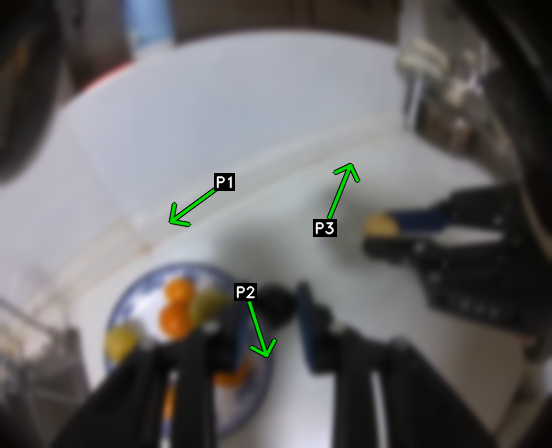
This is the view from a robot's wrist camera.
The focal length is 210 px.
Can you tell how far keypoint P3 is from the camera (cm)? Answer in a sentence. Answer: Along the camera's viewing axis, keypoint P3 is 37.7 cm out.
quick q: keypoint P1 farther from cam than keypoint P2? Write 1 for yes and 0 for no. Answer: 1
